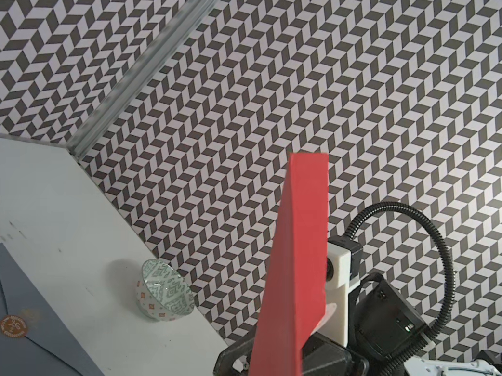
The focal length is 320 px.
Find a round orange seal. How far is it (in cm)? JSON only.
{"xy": [12, 325], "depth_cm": 38.2}
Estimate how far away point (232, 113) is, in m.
0.73
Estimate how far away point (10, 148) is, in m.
0.59
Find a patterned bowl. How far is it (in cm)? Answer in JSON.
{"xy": [164, 307], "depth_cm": 53.7}
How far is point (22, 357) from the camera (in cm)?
36.7
